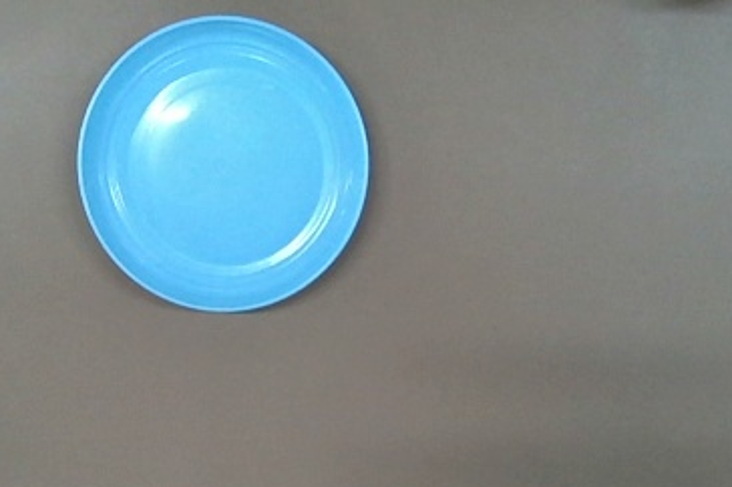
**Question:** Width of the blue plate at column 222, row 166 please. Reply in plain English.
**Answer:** The span of the blue plate at column 222, row 166 from edge to edge is 201 mm.

